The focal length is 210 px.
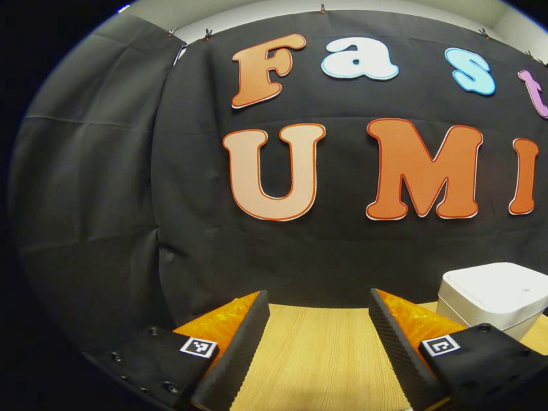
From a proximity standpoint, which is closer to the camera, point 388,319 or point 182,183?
point 388,319

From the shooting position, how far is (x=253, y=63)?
0.531 meters

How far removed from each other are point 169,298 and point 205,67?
91.2cm

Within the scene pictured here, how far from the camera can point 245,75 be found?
21.46 inches

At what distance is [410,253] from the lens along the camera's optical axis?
1.495ft

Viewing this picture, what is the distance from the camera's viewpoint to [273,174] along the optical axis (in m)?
0.555

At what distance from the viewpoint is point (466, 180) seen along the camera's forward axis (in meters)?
0.371

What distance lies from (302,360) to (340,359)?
0.084 metres

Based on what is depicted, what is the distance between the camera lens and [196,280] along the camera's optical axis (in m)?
0.623

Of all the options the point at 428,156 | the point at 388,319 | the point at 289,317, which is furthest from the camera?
the point at 289,317

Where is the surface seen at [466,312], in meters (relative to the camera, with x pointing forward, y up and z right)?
(0.166, -0.185, 0.264)

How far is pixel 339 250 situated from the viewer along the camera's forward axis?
1.709 ft

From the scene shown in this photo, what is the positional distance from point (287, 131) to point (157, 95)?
49.9 cm

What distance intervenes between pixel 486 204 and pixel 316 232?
519 millimetres

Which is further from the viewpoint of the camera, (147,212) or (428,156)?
(147,212)

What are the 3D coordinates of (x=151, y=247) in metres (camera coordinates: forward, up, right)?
(0.560, -0.144, -0.389)

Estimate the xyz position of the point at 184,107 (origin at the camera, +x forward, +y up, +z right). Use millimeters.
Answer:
(577, 355, -313)

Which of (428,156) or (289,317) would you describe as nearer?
(428,156)

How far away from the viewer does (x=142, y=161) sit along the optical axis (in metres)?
0.539

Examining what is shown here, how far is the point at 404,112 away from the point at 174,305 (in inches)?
37.63

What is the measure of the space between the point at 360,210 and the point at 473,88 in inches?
22.95

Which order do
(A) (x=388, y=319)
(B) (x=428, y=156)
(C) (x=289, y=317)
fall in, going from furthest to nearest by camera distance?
(C) (x=289, y=317) → (B) (x=428, y=156) → (A) (x=388, y=319)

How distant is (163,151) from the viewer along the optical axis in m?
0.569
